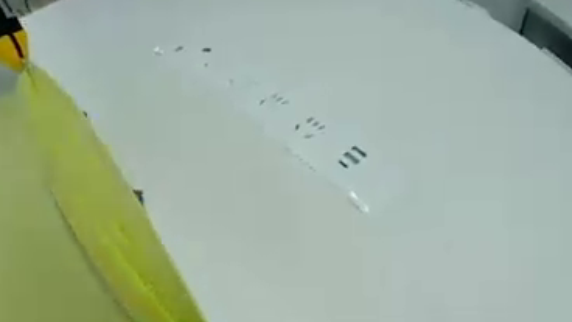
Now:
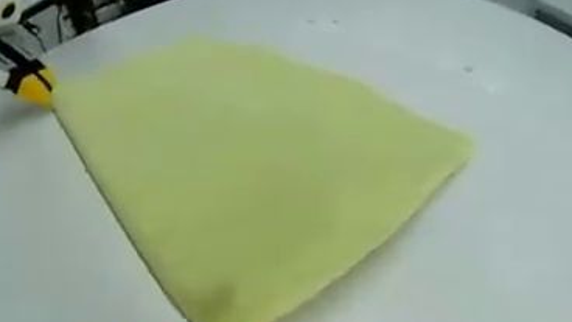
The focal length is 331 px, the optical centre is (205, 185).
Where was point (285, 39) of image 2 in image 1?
[128, 84]
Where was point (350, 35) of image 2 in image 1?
[213, 76]
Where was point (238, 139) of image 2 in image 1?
out of view
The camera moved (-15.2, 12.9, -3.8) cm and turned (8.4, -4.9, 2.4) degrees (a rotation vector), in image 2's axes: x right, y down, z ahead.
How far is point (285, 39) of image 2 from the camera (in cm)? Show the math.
Same point in image 1: (128, 84)
Lens distortion: too large to triangulate
Depth ≈ 37.0 cm
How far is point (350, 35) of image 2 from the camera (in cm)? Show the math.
Same point in image 1: (213, 76)
Lens distortion: too large to triangulate
Depth ≈ 35.5 cm
